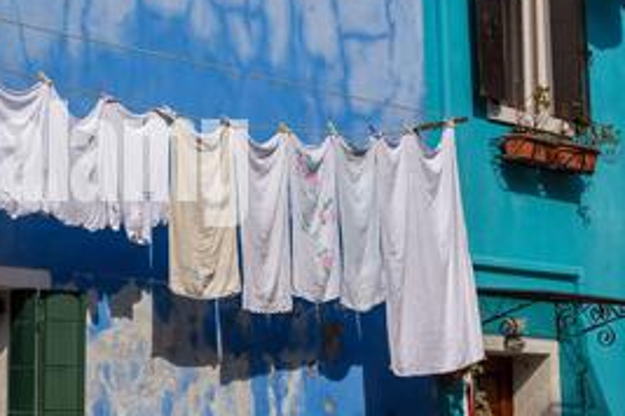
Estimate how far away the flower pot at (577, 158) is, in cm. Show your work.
Opposite edges: (555, 155), (599, 155)
Real span ≈ 33.5 cm
Span in pixels = 599 - 555 = 44 px
Focal length ≈ 1720 px
Distance from the camera = focal length * real span / span in pixels = 1720 * 33.5 / 44 = 1309.5 cm
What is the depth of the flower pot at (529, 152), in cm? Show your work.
Opposite edges: (499, 146), (549, 156)
Real span ≈ 37.6 cm
Span in pixels = sqrt((549 - 499)^2 + (156 - 146)^2) = 51 px
Distance from the camera = focal length * real span / span in pixels = 1720 * 37.6 / 51 = 1268.1 cm
